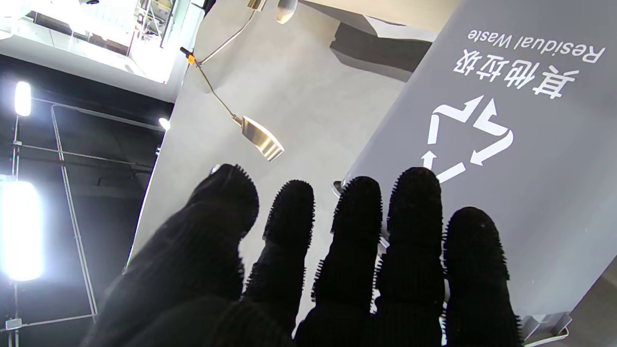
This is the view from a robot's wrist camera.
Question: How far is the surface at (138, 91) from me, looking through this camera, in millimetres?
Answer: approximately 5818 mm

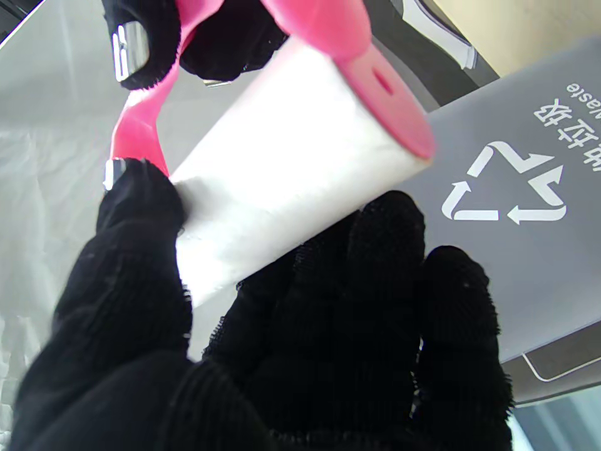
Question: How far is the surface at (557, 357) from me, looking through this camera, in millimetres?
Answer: approximately 444 mm

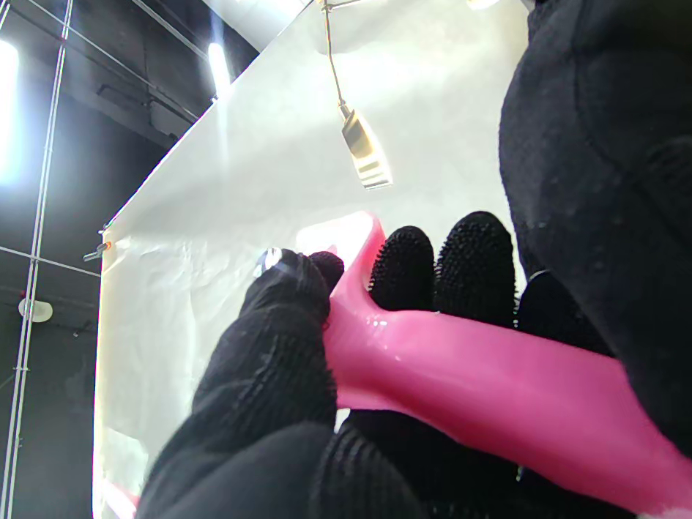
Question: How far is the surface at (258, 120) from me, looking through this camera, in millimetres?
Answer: approximately 970 mm

